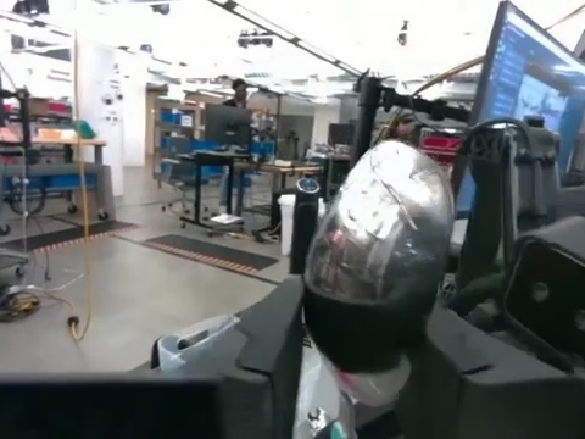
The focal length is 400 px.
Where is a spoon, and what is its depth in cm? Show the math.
Position in the image: (378, 249)
Endpoints: (310, 247), (436, 292)
Size in pixels = √((436 - 310)² + (292 - 247)²) = 134 px
True size ≈ 2.9 cm
Distance = focal length × true size / size in pixels = 400 × 2.9 / 134 = 8.7 cm
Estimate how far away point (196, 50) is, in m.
5.947
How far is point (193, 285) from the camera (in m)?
3.229
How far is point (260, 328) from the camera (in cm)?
7.3
